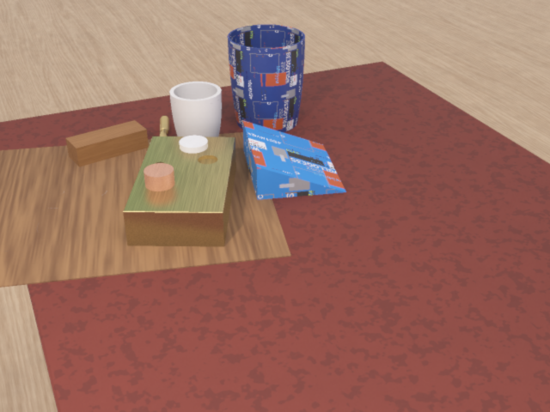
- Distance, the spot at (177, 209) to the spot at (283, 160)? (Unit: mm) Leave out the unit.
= 155
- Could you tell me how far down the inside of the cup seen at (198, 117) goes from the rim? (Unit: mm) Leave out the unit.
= 65
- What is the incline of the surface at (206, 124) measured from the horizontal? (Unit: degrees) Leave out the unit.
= 85
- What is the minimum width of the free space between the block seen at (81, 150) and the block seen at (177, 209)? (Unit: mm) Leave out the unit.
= 48
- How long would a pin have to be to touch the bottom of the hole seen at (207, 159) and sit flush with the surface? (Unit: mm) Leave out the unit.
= 4
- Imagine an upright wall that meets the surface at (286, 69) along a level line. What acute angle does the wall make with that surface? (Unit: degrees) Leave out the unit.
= 2
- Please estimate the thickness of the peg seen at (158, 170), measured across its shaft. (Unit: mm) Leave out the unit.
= 28
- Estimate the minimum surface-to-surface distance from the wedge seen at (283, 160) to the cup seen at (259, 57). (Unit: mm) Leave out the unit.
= 35
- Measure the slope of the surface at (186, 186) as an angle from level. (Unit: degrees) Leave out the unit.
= 0
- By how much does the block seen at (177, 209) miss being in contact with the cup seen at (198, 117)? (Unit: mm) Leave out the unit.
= 21
